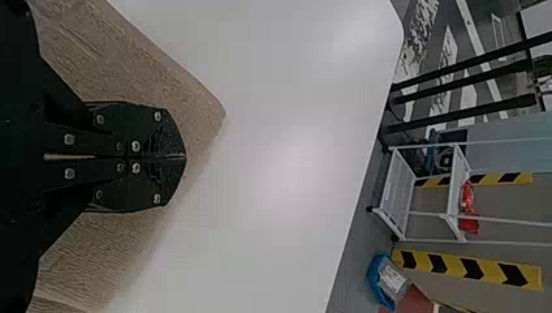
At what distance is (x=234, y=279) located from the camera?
0.897 feet

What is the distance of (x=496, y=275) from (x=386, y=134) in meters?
1.088

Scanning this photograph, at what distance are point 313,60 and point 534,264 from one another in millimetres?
1850

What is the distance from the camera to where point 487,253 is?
164.4 cm

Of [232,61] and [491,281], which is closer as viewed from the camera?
[232,61]

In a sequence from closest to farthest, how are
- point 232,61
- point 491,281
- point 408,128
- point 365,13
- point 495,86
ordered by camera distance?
1. point 232,61
2. point 365,13
3. point 491,281
4. point 408,128
5. point 495,86

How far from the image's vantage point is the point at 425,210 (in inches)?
81.89

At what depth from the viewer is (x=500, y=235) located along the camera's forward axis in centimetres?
165.5

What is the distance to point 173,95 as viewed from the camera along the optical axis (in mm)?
226

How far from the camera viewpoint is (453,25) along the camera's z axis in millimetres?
3874

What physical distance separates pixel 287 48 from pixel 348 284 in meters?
1.608

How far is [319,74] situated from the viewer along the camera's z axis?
406 mm

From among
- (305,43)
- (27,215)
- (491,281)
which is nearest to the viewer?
(27,215)

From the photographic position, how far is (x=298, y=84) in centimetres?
37.3

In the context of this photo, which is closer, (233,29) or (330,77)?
(233,29)

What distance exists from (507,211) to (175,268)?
2.128 meters

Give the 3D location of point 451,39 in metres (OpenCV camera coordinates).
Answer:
(2.254, -1.522, 3.696)

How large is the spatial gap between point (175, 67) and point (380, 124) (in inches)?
81.12

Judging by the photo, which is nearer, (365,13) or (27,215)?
(27,215)

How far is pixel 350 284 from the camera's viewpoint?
5.459ft

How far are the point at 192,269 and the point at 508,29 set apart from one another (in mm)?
7765

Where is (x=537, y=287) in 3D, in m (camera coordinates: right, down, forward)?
(1.329, 0.684, 1.458)

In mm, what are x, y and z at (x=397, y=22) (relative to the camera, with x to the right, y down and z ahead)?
(257, -290, 615)
